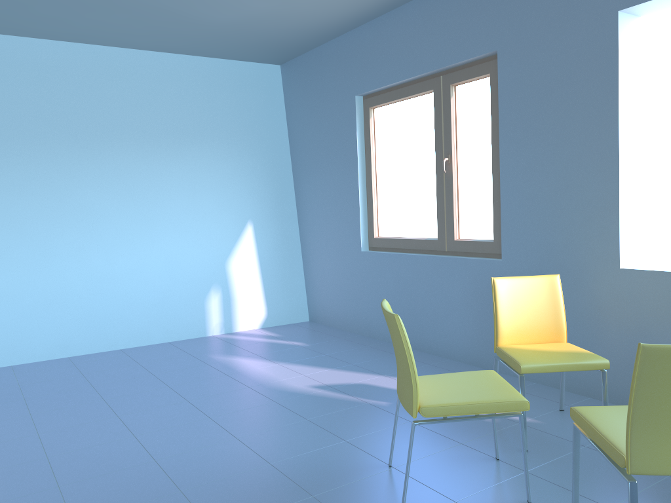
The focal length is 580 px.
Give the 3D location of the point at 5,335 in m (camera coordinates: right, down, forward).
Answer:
(-2.46, 0.63, 4.33)

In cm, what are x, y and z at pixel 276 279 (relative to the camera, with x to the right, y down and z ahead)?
(-55, 27, 547)

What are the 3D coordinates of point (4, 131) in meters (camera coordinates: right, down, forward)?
(-2.49, -0.90, 4.37)

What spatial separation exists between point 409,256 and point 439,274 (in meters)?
0.34

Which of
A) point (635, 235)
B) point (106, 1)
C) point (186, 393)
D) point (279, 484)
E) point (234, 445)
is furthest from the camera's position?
point (106, 1)

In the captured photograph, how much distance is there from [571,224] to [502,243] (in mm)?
489

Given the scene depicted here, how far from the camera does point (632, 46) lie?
9.57 feet

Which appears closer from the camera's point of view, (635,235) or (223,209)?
(635,235)

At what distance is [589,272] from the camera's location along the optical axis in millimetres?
3075

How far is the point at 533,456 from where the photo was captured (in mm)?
2439

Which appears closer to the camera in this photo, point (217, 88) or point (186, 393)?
point (186, 393)

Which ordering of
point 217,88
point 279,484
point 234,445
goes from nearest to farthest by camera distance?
point 279,484, point 234,445, point 217,88

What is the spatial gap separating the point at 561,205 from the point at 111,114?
3595 mm

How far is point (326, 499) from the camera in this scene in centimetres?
216

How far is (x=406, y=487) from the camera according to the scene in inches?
80.5

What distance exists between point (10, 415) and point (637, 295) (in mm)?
3394

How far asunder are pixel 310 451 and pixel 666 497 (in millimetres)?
1386

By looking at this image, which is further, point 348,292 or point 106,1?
point 348,292

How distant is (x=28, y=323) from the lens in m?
4.41

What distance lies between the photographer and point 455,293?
12.9 ft

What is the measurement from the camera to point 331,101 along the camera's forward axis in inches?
197

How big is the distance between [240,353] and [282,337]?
56cm

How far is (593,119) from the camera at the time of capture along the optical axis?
2.99 m
